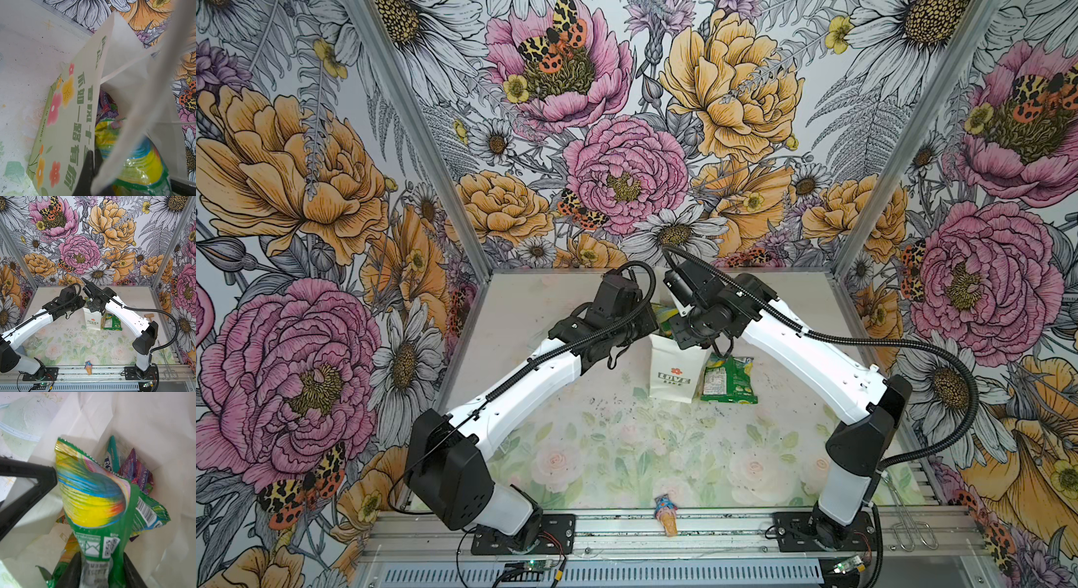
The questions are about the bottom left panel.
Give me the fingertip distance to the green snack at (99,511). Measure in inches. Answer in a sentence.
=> Distance is 1.7 inches.
